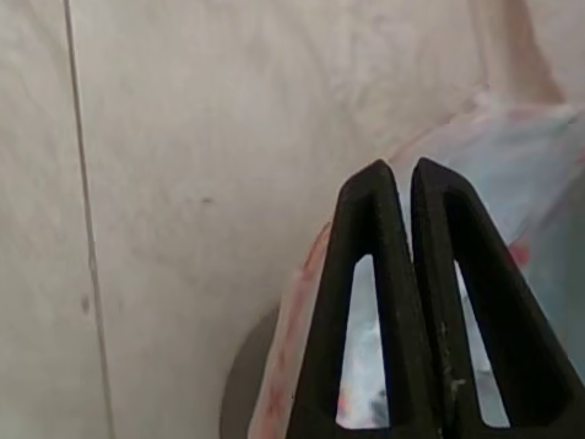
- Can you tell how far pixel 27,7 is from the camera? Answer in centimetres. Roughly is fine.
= 54
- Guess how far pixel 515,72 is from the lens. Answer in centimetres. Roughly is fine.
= 64
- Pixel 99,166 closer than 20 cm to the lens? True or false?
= false
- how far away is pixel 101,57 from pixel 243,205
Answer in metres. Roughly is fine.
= 0.14
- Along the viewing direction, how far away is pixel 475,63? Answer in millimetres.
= 631
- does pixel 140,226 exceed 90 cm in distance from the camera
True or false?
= false
